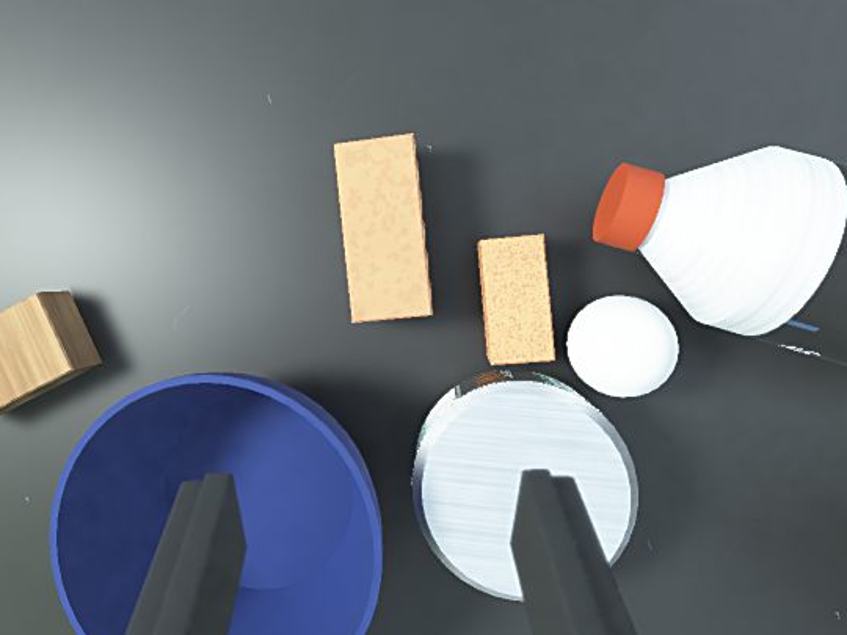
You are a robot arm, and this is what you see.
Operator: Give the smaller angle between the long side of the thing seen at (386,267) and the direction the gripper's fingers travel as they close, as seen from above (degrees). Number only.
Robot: 85
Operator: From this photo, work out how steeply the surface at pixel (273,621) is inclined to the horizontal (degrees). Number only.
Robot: 67
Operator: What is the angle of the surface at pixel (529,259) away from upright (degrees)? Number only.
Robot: 90
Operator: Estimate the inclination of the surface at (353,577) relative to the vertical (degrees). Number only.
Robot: 19
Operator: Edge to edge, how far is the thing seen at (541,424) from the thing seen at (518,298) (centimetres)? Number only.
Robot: 0.5
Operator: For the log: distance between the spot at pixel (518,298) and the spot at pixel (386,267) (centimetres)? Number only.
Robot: 5.4
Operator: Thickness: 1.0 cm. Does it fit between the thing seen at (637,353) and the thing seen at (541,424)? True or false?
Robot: False
